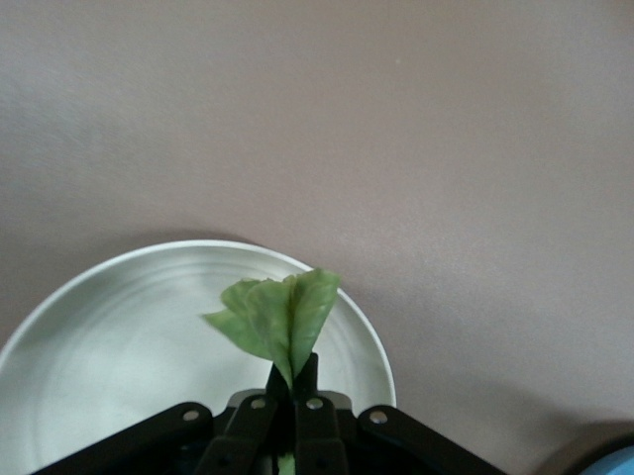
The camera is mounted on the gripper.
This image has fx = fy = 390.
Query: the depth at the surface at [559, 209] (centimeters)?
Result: Roughly 24.6cm.
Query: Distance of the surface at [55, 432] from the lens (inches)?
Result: Roughly 7.3in.
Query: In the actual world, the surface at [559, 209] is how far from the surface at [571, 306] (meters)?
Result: Roughly 0.066m.
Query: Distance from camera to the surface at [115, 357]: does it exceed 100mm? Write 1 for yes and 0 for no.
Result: 1
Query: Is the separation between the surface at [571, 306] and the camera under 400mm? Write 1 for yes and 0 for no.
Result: 1
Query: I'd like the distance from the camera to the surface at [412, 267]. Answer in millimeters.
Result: Roughly 228mm.
